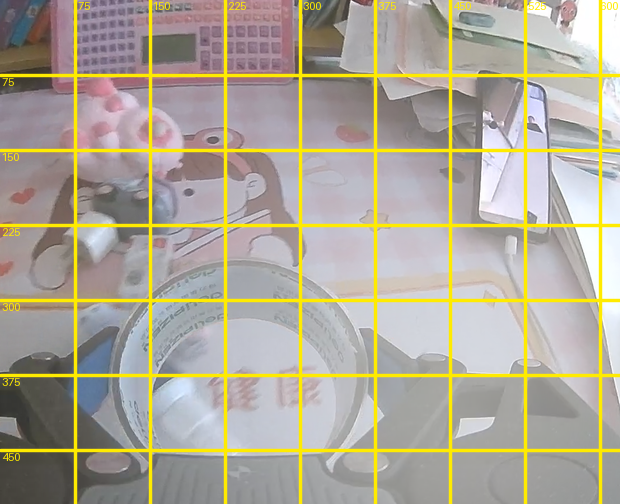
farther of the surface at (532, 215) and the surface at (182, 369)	the surface at (532, 215)
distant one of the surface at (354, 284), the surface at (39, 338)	the surface at (354, 284)
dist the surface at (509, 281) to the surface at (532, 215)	6.5 cm
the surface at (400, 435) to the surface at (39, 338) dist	25.5 cm
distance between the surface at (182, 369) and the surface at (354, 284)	13.2 cm
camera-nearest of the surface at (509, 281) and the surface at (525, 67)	the surface at (509, 281)
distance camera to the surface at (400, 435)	6.8 cm
